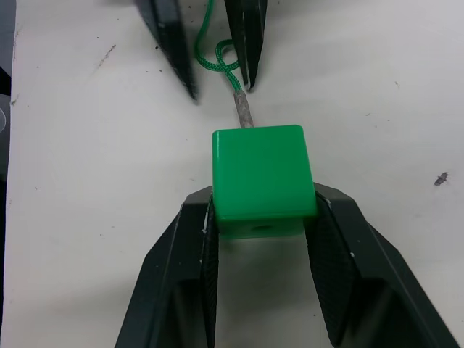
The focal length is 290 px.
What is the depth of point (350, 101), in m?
0.12
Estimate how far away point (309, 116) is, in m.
0.12
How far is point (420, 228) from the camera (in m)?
0.10
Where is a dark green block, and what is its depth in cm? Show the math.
Pixel: (263, 175)
Edge pixels: (213, 185), (311, 178)
Span in the image = sqrt((311 - 213)**2 + (185 - 178)**2) = 98 px
Real span ~ 2.7 cm
Depth = focal length * real span / span in the image = 290 * 2.7 / 98 = 8.0 cm
